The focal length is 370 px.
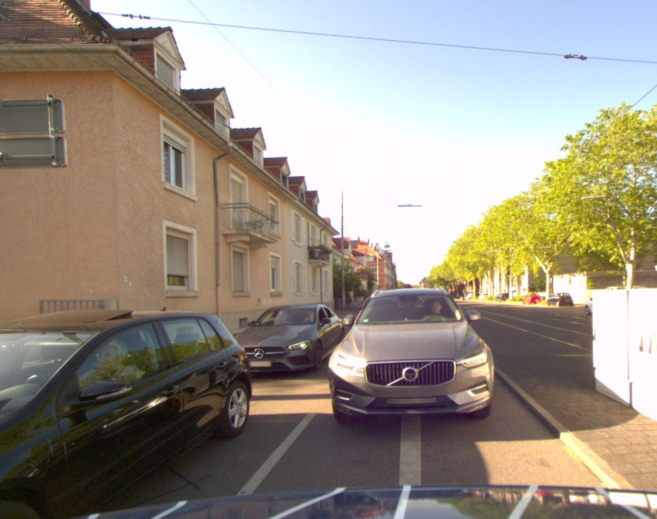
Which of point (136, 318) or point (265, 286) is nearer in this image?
point (136, 318)

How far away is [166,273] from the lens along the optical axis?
12.8m

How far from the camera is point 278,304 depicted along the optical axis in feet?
70.0

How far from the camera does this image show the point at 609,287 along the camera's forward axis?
33.2 m

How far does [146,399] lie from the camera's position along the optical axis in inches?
126

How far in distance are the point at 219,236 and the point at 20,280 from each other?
5.89 metres

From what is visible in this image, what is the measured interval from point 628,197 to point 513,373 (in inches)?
1236

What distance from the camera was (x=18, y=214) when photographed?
1121 cm

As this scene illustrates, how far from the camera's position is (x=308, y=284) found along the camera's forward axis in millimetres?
27427

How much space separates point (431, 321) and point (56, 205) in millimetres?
9834

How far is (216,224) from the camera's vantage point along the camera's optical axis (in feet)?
49.9

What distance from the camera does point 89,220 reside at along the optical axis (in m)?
10.8

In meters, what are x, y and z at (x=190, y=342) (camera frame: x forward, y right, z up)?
(4.34, -1.42, -0.91)

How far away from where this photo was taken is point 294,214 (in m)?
24.8

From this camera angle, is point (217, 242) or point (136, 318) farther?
point (217, 242)

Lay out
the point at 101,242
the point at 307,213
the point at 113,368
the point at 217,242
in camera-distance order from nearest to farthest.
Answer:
the point at 113,368 → the point at 101,242 → the point at 217,242 → the point at 307,213

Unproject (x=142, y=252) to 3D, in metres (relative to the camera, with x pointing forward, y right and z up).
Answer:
(11.58, -4.86, 0.10)

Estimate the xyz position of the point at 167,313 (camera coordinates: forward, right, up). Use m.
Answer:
(12.32, -4.60, -1.66)

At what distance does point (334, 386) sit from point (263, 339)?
432cm

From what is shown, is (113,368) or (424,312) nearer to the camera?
(113,368)

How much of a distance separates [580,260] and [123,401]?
6942 cm

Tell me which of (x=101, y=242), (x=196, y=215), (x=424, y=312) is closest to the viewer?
(x=424, y=312)

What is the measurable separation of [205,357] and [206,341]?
0.65 feet
